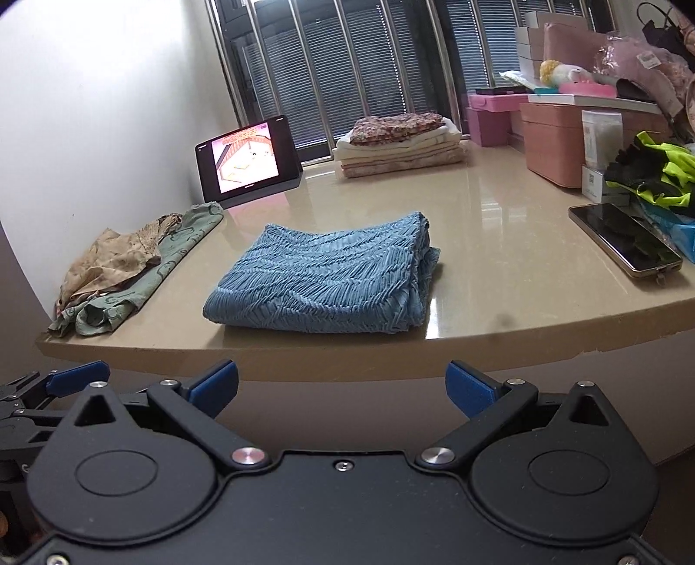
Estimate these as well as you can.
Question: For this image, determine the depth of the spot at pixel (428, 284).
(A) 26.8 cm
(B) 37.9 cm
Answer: (A) 26.8 cm

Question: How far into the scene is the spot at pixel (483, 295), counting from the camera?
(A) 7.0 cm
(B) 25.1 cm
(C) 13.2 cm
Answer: (B) 25.1 cm

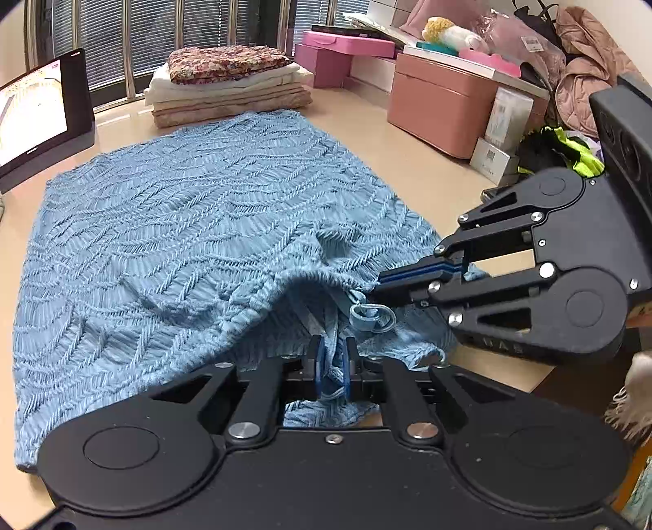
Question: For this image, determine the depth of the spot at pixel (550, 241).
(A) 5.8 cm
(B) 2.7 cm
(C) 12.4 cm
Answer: (C) 12.4 cm

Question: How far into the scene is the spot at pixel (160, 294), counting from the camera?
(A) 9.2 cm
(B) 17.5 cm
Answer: (B) 17.5 cm

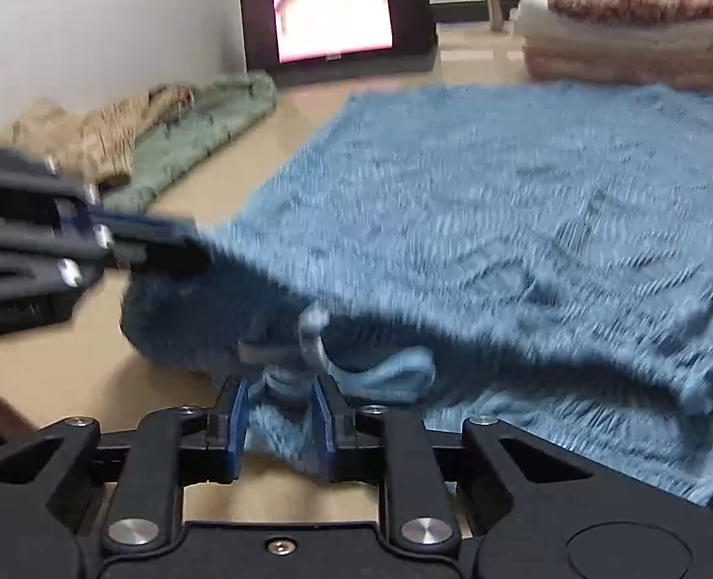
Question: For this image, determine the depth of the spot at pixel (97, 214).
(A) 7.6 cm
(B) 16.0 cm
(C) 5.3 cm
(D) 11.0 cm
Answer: (B) 16.0 cm

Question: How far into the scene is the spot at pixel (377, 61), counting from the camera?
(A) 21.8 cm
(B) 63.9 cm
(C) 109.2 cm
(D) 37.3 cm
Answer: (B) 63.9 cm

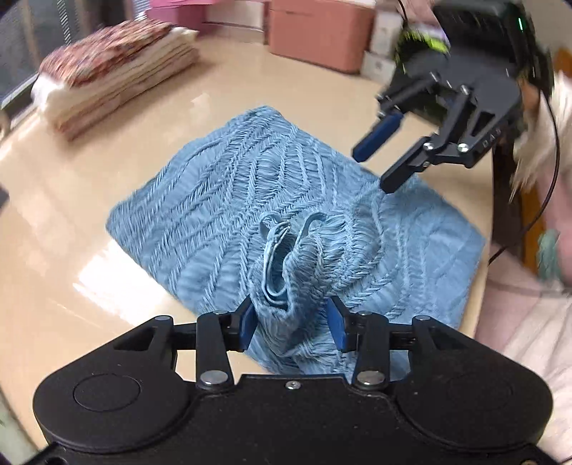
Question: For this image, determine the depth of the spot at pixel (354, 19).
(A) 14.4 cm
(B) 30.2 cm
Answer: (B) 30.2 cm

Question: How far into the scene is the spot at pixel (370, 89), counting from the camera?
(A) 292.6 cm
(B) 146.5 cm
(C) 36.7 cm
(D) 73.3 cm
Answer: (C) 36.7 cm

